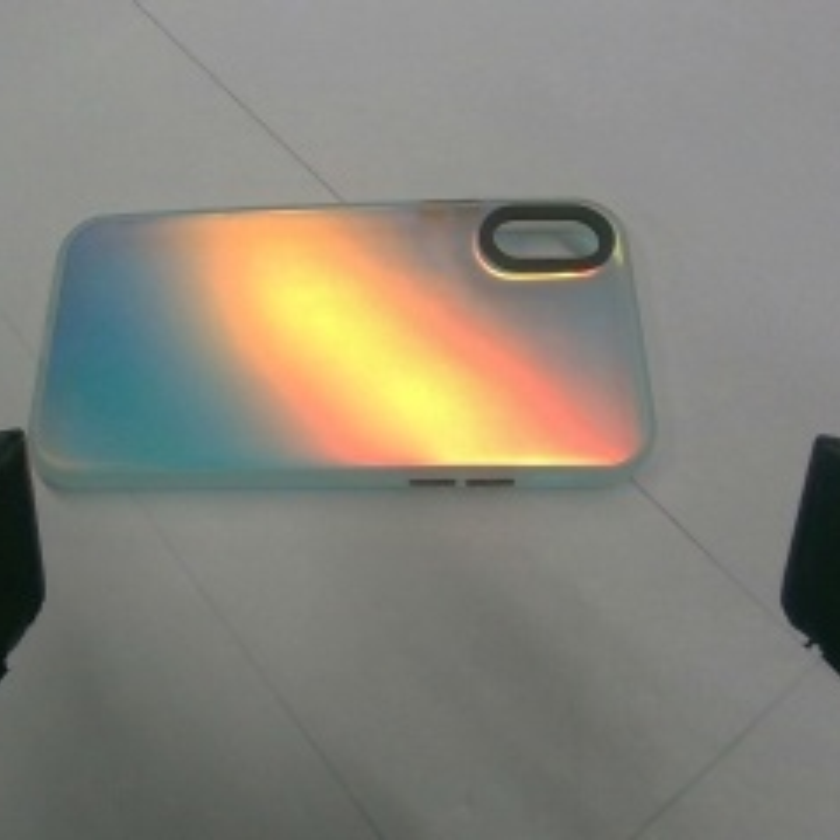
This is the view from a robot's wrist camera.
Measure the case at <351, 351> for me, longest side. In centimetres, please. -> ~14.6 centimetres.
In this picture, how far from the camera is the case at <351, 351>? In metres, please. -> ~0.183 metres.
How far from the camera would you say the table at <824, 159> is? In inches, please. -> ~7.9 inches.
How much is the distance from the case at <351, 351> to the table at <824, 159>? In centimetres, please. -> ~13.8 centimetres.
